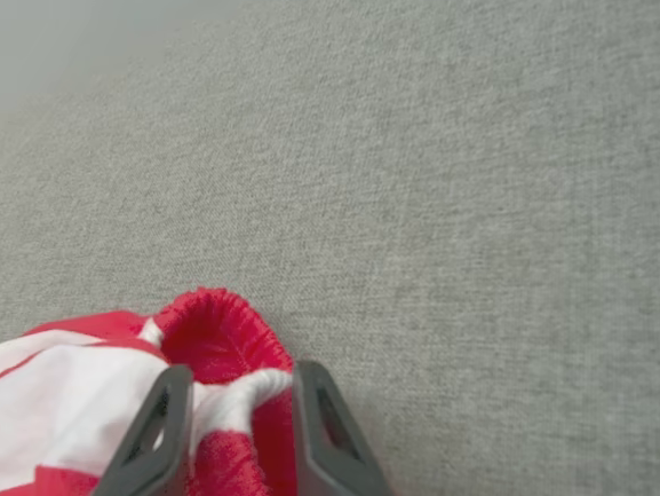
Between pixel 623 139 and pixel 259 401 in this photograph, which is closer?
pixel 259 401

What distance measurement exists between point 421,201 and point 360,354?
43 millimetres

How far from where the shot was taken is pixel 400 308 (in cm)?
13.2

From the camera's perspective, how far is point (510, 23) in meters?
0.176

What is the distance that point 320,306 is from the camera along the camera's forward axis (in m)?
0.141

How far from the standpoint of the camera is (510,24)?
0.577ft

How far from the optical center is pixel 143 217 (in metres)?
0.199

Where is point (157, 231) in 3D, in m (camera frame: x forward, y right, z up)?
(0.191, -0.060, 0.006)

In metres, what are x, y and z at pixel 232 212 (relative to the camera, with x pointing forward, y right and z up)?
(0.178, -0.031, 0.011)

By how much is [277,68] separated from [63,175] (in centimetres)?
11.3

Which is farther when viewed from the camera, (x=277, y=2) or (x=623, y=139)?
(x=277, y=2)

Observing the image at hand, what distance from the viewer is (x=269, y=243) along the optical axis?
163mm

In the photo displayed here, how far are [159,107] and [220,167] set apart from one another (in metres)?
0.072

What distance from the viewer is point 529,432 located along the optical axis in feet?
0.345

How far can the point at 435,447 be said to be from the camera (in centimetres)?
10.9

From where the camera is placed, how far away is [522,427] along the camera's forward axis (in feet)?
0.348

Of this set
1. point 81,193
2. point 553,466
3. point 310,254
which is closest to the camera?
point 553,466

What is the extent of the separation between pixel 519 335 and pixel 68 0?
2.183 ft

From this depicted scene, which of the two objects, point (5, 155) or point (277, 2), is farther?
point (5, 155)

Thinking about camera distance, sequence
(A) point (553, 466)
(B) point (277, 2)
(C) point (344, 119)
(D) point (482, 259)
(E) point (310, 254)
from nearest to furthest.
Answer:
1. (A) point (553, 466)
2. (D) point (482, 259)
3. (E) point (310, 254)
4. (C) point (344, 119)
5. (B) point (277, 2)

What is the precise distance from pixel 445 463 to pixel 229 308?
0.058 meters

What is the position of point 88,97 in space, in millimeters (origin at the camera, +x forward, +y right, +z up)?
(302, -131, 82)
